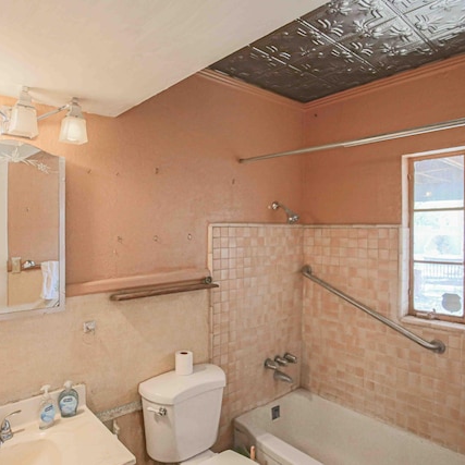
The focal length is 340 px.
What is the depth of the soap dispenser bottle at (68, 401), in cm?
153.4
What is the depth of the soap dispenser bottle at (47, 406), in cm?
146.6
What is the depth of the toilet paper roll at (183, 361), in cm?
186.4
